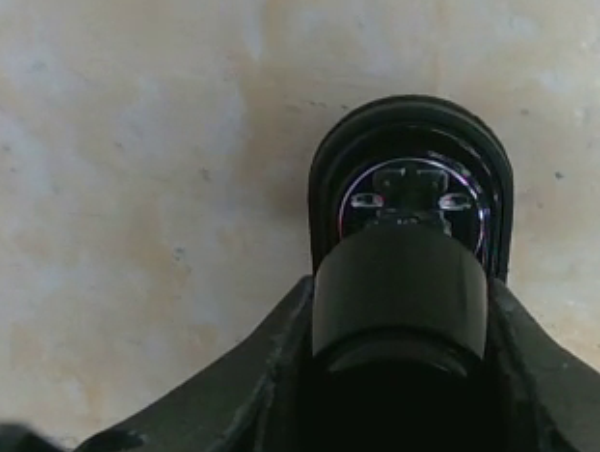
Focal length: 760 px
Q1. What margin of depth does point (172, 120) have over point (340, 410)? Reply in plain English.
A1. Estimated 9.8 centimetres.

Q2. Along the viewing direction, how far away is point (64, 387)? Reply in plain English.
A2. I'd estimate 21.3 centimetres.

Q3. depth of point (99, 252)
Reply in plain English.
A3. Somewhere near 19.8 centimetres.

Q4. how far is it point (340, 410) to point (172, 120)
Reply in plain English.
A4. It comes to 11.3 centimetres.

Q5. Is the distance from the camera to point (0, 381) greater than the distance to point (186, 153)? (Y/N)
A5. Y.

